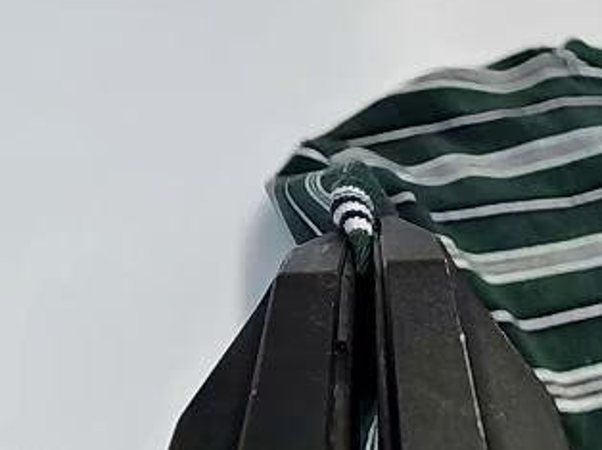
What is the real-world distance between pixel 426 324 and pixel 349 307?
1.1cm

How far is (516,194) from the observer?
0.736ft

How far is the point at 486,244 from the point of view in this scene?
21.1 centimetres

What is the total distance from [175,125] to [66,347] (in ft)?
0.382

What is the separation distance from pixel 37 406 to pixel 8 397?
11mm

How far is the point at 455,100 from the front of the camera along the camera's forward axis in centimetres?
25.7

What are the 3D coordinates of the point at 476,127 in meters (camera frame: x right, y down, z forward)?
(0.077, -0.043, 0.249)

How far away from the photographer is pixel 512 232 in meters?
0.213

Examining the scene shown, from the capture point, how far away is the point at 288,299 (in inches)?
2.86

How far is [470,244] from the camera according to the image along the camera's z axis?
0.212m

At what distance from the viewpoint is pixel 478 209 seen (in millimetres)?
220

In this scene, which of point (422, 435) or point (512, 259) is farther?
point (512, 259)

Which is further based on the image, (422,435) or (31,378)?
(31,378)

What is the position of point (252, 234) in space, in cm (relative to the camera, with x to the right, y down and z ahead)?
(-1.9, 0.4, 23.2)

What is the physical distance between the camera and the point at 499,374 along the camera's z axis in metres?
0.061

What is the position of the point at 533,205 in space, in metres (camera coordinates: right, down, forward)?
(0.090, -0.007, 0.221)

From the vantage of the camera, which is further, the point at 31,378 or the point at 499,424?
the point at 31,378

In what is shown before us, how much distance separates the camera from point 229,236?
0.760 ft

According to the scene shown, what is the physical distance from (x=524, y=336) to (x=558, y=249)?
39 millimetres

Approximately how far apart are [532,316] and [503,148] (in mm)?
80

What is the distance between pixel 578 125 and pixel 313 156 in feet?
0.374
